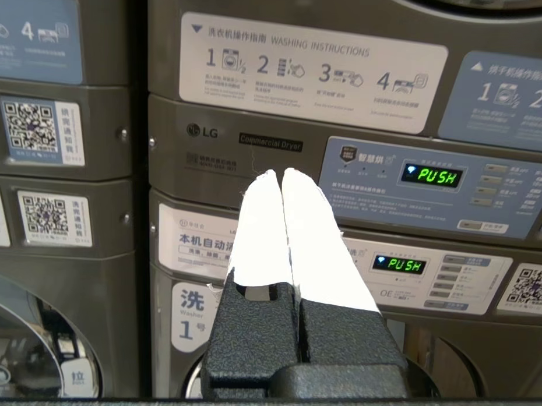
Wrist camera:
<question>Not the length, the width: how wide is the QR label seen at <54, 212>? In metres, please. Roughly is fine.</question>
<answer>0.10 meters.</answer>
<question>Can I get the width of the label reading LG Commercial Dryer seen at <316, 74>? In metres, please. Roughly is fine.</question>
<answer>0.09 meters.</answer>
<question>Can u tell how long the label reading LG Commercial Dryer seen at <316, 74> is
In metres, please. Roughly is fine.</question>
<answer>0.28 meters.</answer>
